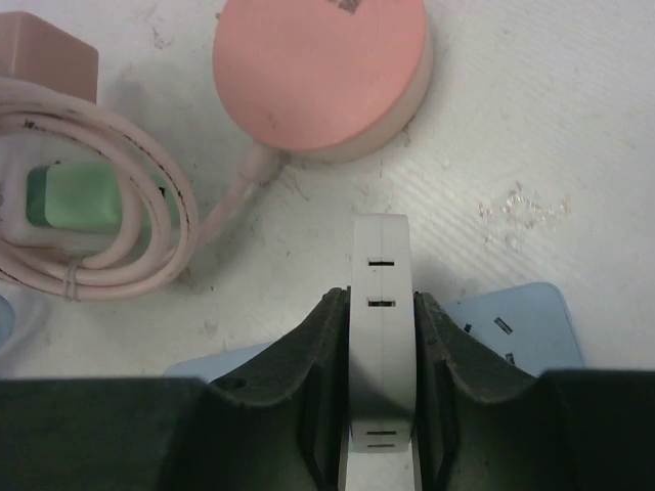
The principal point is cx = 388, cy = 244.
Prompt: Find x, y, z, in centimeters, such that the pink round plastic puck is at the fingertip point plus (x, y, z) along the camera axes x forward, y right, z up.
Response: (3.8, -2.4, 9.6)

